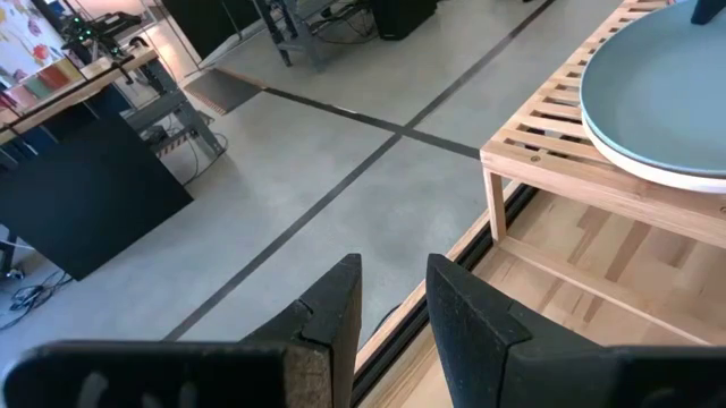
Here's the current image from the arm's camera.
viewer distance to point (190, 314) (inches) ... 71.5
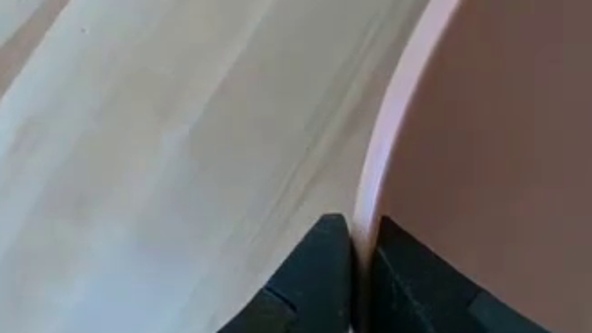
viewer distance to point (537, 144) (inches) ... 4.6
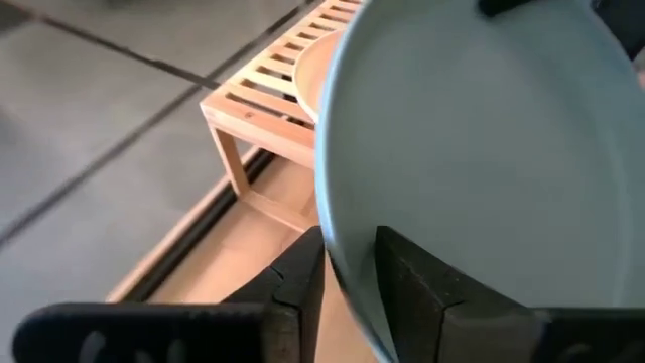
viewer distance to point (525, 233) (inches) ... 5.6
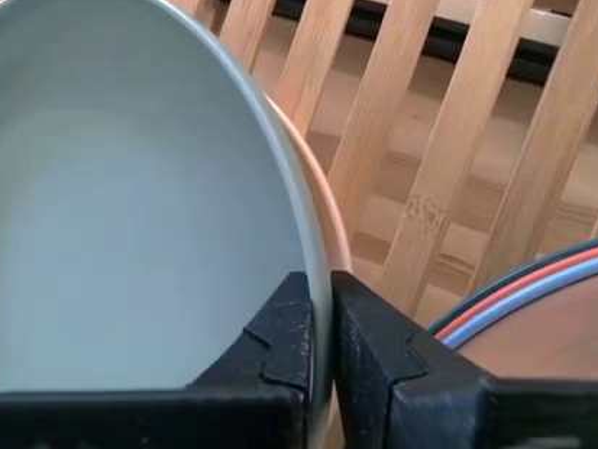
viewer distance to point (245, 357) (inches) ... 2.6
